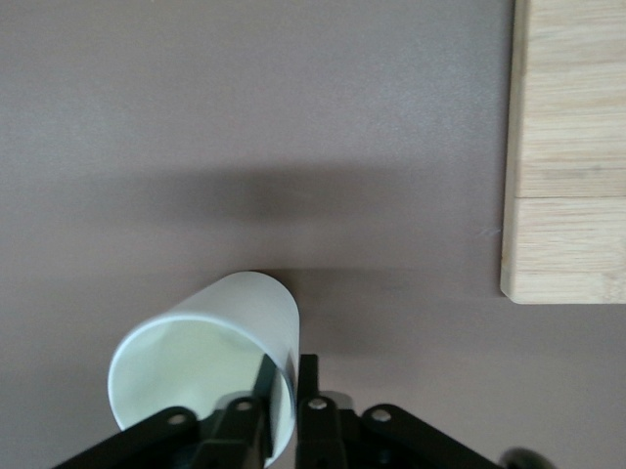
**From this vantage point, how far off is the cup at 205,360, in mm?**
203

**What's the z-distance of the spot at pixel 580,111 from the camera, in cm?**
17

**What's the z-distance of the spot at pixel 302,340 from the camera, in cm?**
22

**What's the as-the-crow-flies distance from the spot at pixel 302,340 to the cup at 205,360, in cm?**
6

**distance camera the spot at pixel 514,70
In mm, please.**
175

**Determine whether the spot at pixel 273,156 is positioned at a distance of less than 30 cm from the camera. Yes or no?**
Yes

